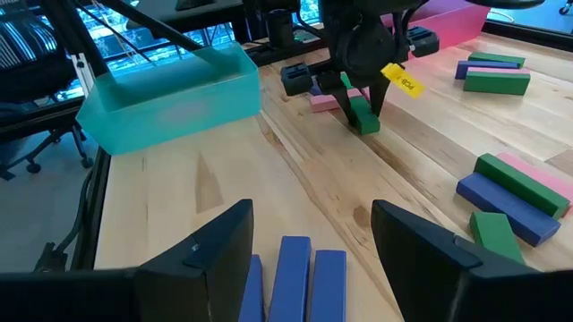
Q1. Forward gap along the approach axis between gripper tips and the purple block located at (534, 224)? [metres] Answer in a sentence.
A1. In the pointing direction, the distance still to close between the jaws and the purple block located at (534, 224) is 0.099 metres.

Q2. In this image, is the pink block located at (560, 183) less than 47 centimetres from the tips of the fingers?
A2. Yep

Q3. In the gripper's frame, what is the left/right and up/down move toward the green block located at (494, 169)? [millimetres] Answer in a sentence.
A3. Aligning the claw with the green block located at (494, 169) in the gripper frame takes 174 millimetres right and 45 millimetres down.

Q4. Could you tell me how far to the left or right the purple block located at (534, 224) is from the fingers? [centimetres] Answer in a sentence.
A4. With respect to the gripper tips, the lateral displacement of the purple block located at (534, 224) is 17.8 centimetres right.

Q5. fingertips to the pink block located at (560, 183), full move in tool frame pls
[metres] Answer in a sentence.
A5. The fingertips will meet the pink block located at (560, 183) after a gripper-frame move of 0.224 metres right, 0.052 metres down and 0.135 metres forward.

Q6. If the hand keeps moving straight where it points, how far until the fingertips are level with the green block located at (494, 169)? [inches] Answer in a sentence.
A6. The green block located at (494, 169) lies ahead of the gripper tips, along the gripper axis, by 5.9 inches.

